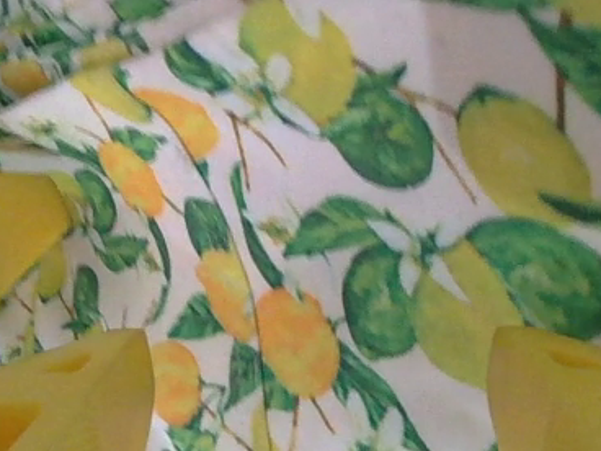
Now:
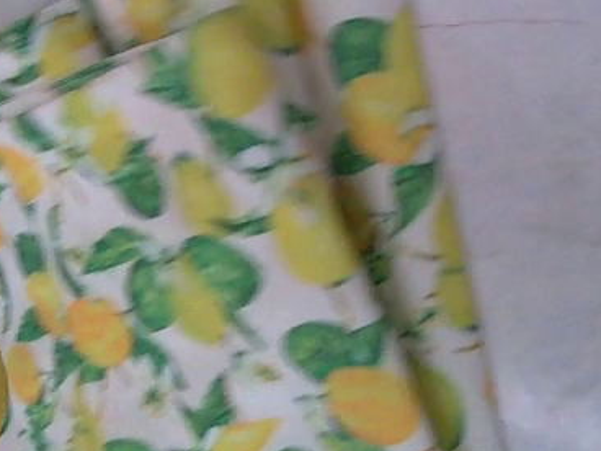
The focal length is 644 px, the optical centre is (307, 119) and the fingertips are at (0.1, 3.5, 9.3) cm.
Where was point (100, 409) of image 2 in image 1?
[290, 450]
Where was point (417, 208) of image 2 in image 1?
out of view
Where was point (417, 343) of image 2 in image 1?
out of view
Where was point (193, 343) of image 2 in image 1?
[452, 386]
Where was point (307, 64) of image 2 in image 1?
out of view
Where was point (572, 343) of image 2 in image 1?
out of view
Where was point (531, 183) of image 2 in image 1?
out of view
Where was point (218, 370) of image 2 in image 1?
[492, 433]
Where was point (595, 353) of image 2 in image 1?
out of view
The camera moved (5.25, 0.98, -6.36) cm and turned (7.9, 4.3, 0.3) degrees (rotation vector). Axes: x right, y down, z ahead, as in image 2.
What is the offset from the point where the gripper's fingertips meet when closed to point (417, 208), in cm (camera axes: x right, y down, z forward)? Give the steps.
In image 1: out of view, so can't triangulate
Estimated depth: about 15.6 cm
Right of the camera = (x - centre x) * depth / focal length = (417 - 307) * 15.6 / 644 = 2.7 cm
Down from the camera = (y - centre y) * depth / focal length = (208 - 119) * 15.6 / 644 = 2.2 cm
Offset = (right, down, depth) - fingertips = (2.7, 2.2, 15.6) - (0.1, 3.5, 9.3) = (2.6, -1.3, 6.3) cm
Would the fingertips close on that exact spot? no
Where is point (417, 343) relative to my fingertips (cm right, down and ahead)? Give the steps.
In image 1: out of view, so can't triangulate
Estimated depth: about 15.9 cm
Right of the camera = (x - centre x) * depth / focal length = (417 - 307) * 15.9 / 644 = 2.7 cm
Down from the camera = (y - centre y) * depth / focal length = (343 - 119) * 15.9 / 644 = 5.5 cm
Offset = (right, down, depth) - fingertips = (2.7, 5.5, 15.9) - (0.1, 3.5, 9.3) = (2.6, 2.0, 6.6) cm
Would the fingertips close on that exact spot? no
